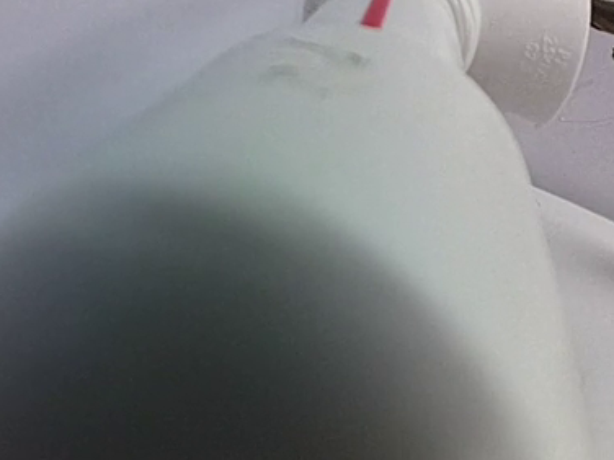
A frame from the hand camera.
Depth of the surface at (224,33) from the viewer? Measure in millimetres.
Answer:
About 746 mm.
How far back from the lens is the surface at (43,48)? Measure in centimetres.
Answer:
Roughly 49.7 cm from the viewpoint.
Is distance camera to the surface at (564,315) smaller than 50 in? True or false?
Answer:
true
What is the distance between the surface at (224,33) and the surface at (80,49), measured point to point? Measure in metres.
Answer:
Somewhere around 0.252 m.
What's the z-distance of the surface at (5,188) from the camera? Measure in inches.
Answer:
The surface at (5,188) sits about 20.3 in away.
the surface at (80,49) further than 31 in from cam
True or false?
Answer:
false
